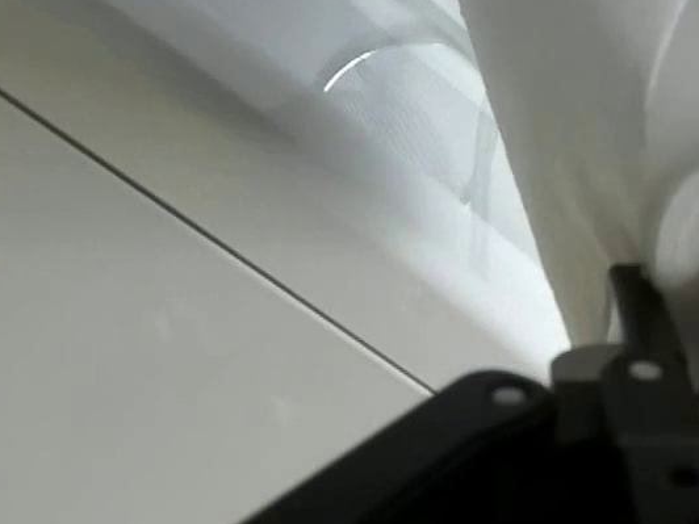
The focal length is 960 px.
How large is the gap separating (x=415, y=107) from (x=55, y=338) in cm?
20.9

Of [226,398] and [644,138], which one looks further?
[226,398]

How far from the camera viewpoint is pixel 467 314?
12.06 inches

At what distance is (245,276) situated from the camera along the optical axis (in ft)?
1.00

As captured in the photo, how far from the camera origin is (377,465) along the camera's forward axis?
107mm

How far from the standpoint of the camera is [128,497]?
0.36 meters

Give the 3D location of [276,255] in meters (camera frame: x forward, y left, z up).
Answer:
(0.301, 0.021, 0.002)

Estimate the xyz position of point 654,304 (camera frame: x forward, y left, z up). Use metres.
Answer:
(0.146, -0.048, -0.007)

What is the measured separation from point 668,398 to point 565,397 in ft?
0.05

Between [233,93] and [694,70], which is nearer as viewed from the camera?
[694,70]

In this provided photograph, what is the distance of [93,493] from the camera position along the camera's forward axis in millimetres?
364

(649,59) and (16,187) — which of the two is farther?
(16,187)

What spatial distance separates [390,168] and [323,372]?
70mm

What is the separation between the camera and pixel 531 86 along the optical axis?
20.4cm

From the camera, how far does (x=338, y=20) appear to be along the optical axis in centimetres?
46.5

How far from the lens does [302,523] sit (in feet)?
0.33

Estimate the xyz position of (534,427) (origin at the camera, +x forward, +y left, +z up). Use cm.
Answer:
(11.4, -2.2, -2.0)

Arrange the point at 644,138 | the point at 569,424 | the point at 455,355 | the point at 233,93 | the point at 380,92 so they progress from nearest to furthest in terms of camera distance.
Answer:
the point at 569,424, the point at 644,138, the point at 233,93, the point at 455,355, the point at 380,92

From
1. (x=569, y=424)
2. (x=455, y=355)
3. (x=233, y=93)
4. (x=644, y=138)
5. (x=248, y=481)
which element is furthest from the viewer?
(x=248, y=481)

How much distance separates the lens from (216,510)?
360mm

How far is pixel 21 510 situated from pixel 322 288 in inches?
5.96

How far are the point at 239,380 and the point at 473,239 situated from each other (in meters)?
0.09

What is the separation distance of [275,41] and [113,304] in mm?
141
